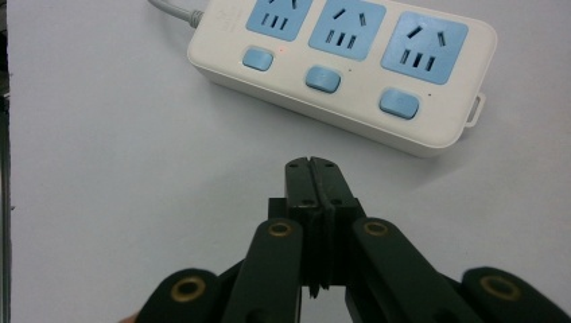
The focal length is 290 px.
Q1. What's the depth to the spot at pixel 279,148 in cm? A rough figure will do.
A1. 19 centimeters

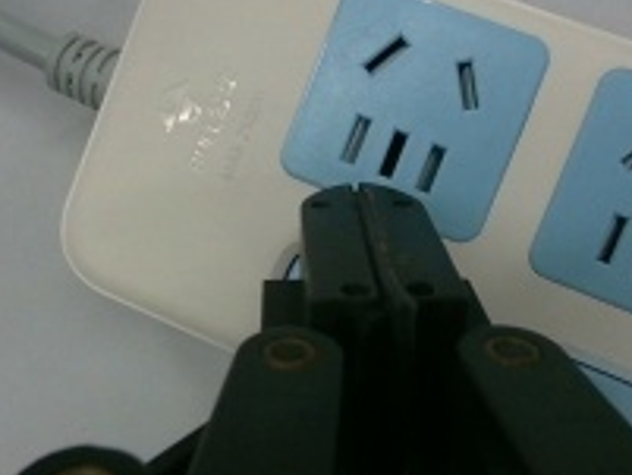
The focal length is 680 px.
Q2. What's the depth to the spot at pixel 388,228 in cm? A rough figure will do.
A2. 9 centimeters

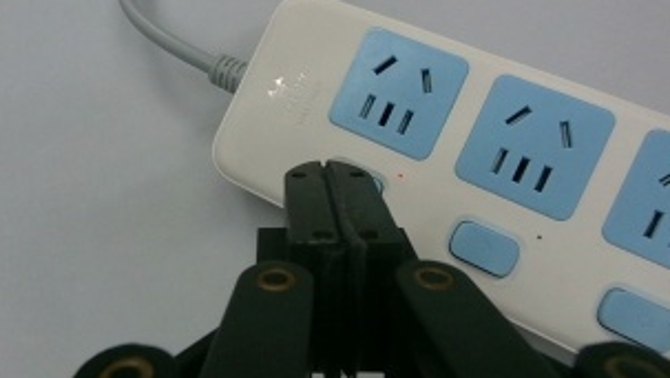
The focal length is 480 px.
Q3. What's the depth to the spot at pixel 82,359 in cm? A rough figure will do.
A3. 17 centimeters

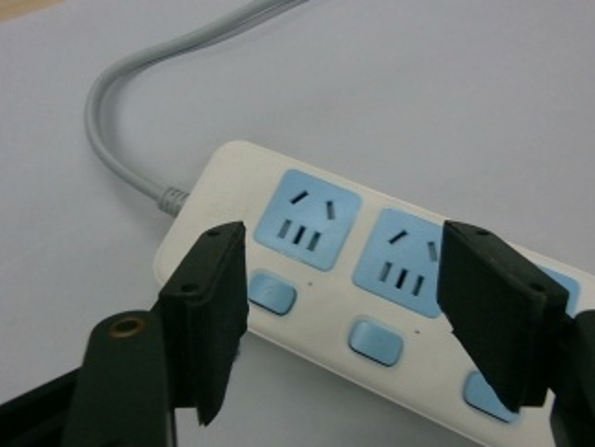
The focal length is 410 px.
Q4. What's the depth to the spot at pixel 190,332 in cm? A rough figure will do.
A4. 7 centimeters

